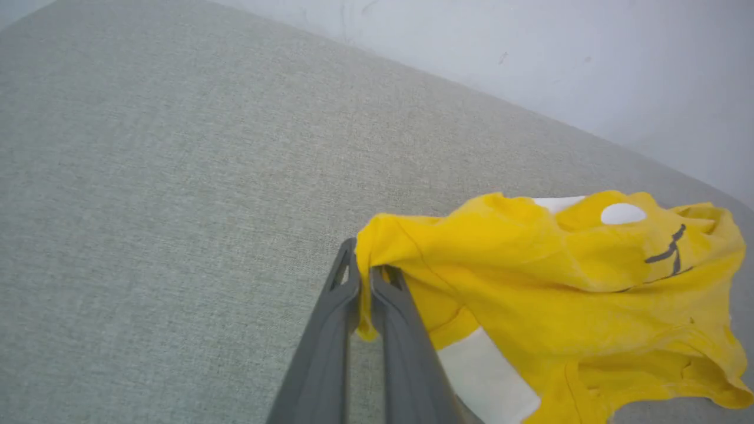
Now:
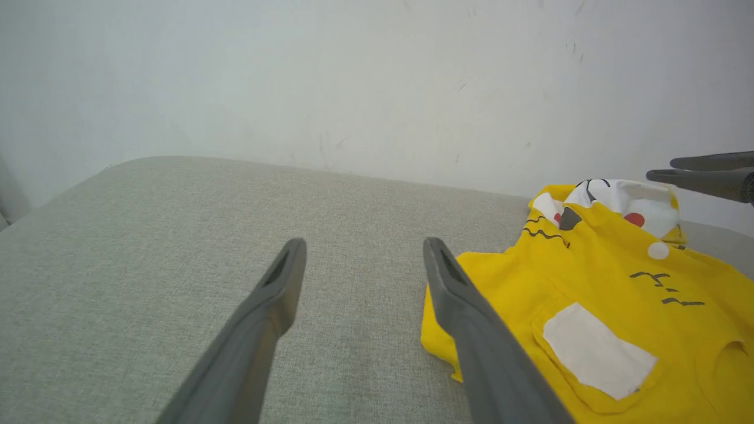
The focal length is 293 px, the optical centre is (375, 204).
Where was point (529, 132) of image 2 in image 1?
[594, 44]
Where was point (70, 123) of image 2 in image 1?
out of view
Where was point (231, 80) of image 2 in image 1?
out of view
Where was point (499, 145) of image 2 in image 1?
[554, 53]
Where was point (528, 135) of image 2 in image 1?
[591, 48]
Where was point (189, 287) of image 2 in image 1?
[195, 186]
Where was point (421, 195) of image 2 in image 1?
[462, 102]
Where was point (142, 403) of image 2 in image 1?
[155, 323]
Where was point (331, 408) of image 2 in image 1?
[363, 345]
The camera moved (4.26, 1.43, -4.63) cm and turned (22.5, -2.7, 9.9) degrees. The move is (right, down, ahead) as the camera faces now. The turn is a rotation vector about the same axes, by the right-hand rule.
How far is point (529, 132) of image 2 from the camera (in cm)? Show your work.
In image 1: (594, 44)
Lens distortion: too large to triangulate
Estimated depth: about 55.2 cm
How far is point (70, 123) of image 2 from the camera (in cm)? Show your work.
In image 1: out of view, so can't triangulate
Estimated depth: about 56.9 cm
